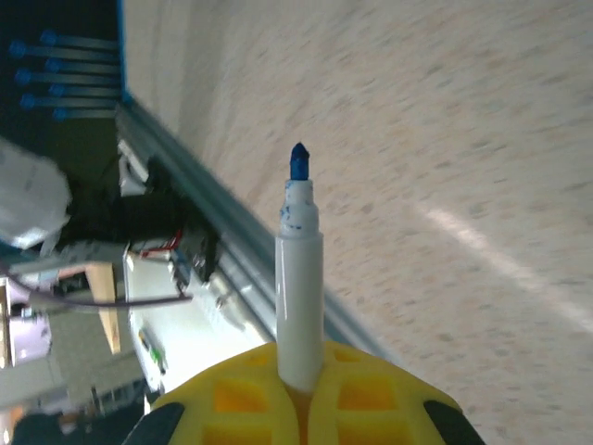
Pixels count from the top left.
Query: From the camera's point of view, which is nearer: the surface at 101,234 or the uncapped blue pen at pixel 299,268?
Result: Between the surface at 101,234 and the uncapped blue pen at pixel 299,268, the one more in the foreground is the uncapped blue pen at pixel 299,268.
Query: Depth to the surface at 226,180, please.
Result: Along the camera's viewing axis, the surface at 226,180 is 326 millimeters out.
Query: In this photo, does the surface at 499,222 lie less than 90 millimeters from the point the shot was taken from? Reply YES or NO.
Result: NO
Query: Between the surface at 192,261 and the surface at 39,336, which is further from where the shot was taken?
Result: Between the surface at 39,336 and the surface at 192,261, the more distant from the lens is the surface at 39,336.
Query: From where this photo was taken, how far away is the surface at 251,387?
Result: The estimated depth of the surface at 251,387 from the camera is 70 millimeters.
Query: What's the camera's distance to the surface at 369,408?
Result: Along the camera's viewing axis, the surface at 369,408 is 71 millimeters out.
